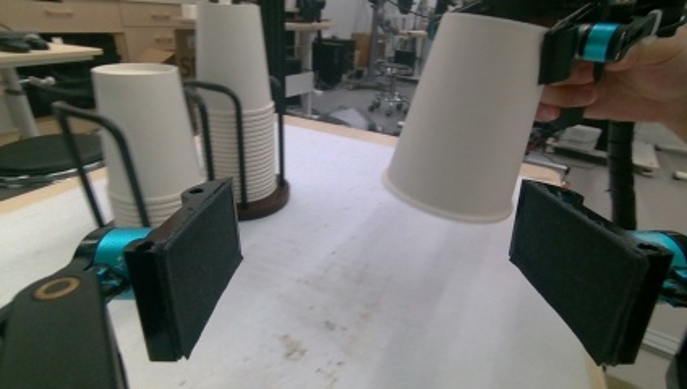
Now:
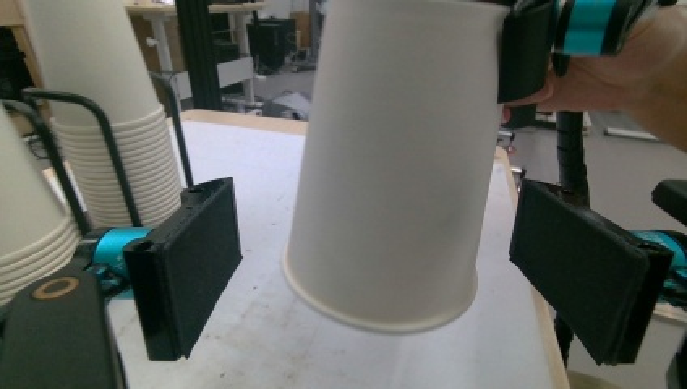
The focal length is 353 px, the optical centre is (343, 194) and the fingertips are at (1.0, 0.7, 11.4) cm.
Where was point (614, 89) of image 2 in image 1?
[654, 104]
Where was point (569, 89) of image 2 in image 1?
[615, 101]
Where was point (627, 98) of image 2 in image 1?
[666, 112]
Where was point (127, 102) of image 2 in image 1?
[253, 95]
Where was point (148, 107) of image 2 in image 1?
[265, 101]
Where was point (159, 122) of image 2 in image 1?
[270, 114]
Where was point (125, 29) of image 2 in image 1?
[259, 38]
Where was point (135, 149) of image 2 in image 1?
[253, 132]
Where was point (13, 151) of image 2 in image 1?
[184, 121]
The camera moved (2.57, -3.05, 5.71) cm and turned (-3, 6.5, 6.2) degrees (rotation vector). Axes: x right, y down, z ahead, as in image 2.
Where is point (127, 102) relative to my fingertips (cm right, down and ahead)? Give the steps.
In image 1: (253, 95)
Lens distortion: small
With the camera's turn undone = (253, 95) rotated by (3, -6.5, -6.2) degrees = (195, 84)
Parallax in x = 195 - 127 = 68 px
Pixels from centre = 195 - 343 = -148 px
Depth = (focal length * move right - pixels from centre * move ahead) / parallax = (353 * 2.57 - (-148) * 5.71) / 68 = (907.21 - (-845.08)) / 68 = 1752.29 / 68 = 25.8 cm
Right of the camera: about -16.0 cm
Down from the camera: about -6.8 cm
Offset = (right, down, depth) - fingertips = (-16.0, -6.8, 25.8) - (1.0, 0.7, 11.4) = (-17.0, -7.5, 14.4) cm
Between the fingers? no
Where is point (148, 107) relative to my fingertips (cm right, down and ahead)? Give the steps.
In image 1: (265, 101)
Lens distortion: small
With the camera's turn undone = (265, 101) rotated by (3, -6.5, -6.2) degrees = (209, 89)
Parallax in x = 209 - 148 = 61 px
Pixels from centre = 209 - 343 = -134 px
Depth = (focal length * move right - pixels from centre * move ahead) / parallax = (353 * 2.57 - (-134) * 5.71) / 61 = (907.21 - (-765.14)) / 61 = 1672.35 / 61 = 27.4 cm
Right of the camera: about -15.3 cm
Down from the camera: about -6.8 cm
Offset = (right, down, depth) - fingertips = (-15.3, -6.8, 27.4) - (1.0, 0.7, 11.4) = (-16.3, -7.5, 16.0) cm
Between the fingers? no
